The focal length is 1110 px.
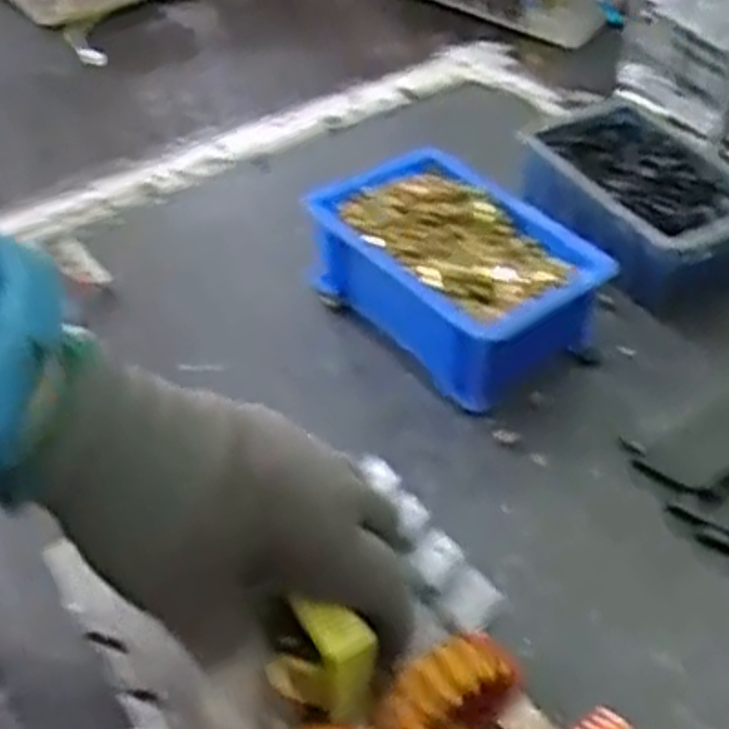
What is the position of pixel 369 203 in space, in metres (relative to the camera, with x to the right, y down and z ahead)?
(0.003, -0.088, 0.598)

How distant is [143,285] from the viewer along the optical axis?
26.01 inches

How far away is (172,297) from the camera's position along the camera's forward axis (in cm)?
66.0

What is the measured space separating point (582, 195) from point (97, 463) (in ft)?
1.228

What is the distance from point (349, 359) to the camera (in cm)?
58.4

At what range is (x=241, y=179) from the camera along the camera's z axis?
0.694m

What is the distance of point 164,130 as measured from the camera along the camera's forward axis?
759 millimetres

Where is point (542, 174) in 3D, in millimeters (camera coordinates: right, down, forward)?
(109, -117, 668)

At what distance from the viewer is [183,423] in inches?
14.44

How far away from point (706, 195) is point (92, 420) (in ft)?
1.363

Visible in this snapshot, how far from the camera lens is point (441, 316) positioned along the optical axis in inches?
20.59

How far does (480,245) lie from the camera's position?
1.897 feet

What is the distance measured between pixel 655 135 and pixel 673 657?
1.123 ft

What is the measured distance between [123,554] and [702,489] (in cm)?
27.4

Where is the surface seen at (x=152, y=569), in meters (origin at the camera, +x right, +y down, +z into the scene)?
(-0.066, 0.063, 0.373)

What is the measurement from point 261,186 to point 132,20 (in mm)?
223

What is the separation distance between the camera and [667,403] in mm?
565

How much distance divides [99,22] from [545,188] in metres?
0.364
